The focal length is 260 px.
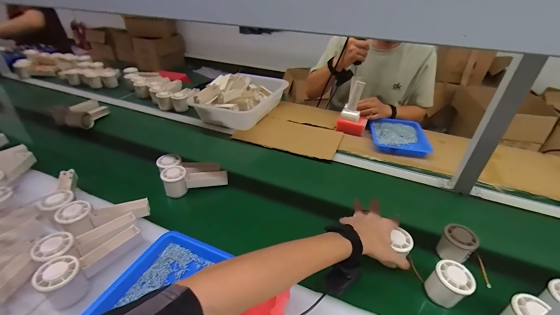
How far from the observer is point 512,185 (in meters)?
0.689

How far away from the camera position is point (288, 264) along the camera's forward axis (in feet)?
1.103

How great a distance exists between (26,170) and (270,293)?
73.4cm

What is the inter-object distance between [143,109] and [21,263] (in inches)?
27.57

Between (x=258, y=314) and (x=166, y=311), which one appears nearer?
(x=166, y=311)

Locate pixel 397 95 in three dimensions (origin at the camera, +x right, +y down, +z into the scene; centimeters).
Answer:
(46.3, -24.4, 103.4)

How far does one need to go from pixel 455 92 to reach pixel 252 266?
2557mm

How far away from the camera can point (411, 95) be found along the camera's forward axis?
3.374 feet

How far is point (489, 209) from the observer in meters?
0.637

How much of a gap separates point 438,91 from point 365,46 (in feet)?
5.264

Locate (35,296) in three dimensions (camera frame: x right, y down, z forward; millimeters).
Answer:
(-376, 213, 404)

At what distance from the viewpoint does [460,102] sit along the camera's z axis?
226.0cm

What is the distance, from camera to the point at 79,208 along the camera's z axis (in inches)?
19.26

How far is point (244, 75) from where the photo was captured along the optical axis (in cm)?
104.5

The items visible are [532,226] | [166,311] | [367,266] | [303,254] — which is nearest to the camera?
[166,311]

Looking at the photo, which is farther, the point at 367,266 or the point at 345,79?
the point at 345,79

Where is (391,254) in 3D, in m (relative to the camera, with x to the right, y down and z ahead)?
(0.190, 0.165, 0.445)

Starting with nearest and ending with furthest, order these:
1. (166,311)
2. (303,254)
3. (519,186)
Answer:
(166,311) → (303,254) → (519,186)

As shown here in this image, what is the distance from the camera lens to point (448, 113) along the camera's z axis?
2.319 meters

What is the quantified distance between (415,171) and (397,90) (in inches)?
16.51

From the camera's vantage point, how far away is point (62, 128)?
87.5cm

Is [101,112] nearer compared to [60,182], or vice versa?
[60,182]

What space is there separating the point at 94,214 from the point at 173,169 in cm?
17.7
